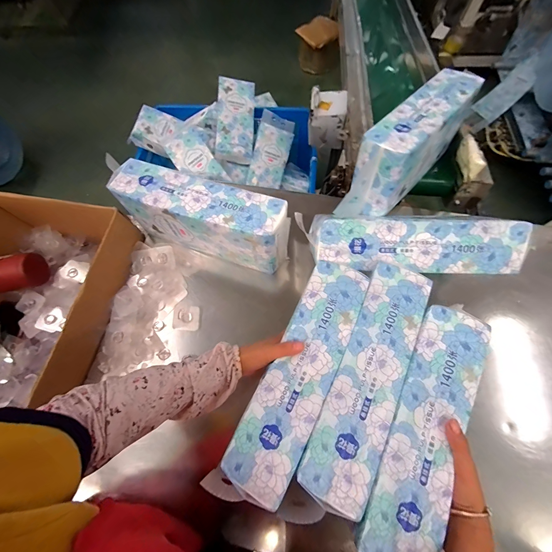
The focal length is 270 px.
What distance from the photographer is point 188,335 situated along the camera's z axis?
585mm

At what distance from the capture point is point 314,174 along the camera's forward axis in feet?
3.853

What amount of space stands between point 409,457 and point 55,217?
850 millimetres

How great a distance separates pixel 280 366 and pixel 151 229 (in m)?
0.452

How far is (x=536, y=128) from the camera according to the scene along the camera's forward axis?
143.3 cm

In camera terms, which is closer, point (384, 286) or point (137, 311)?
point (384, 286)

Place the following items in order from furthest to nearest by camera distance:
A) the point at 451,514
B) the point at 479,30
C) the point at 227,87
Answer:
the point at 479,30, the point at 227,87, the point at 451,514

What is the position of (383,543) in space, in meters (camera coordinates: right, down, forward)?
(0.124, 0.309, 0.312)

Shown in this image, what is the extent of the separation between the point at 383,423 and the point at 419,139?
45.1cm

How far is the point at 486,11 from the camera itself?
63.95 inches

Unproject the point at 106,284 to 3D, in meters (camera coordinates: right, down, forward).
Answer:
(-0.436, 0.021, 0.696)

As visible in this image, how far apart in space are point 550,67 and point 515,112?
0.258 meters

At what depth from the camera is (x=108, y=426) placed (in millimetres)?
312

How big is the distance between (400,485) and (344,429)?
0.280 feet

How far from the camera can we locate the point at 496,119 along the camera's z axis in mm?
1497

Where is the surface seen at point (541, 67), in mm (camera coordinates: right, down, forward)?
(1234, -967, 1255)

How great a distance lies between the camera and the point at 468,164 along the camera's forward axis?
59.1 cm

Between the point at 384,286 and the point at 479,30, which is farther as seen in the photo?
the point at 479,30

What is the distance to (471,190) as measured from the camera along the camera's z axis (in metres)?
0.625

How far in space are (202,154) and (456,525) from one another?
122.6 cm

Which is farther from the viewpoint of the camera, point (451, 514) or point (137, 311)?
point (137, 311)

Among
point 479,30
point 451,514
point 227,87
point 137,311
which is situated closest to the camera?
point 451,514

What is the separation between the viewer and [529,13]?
1.399 meters
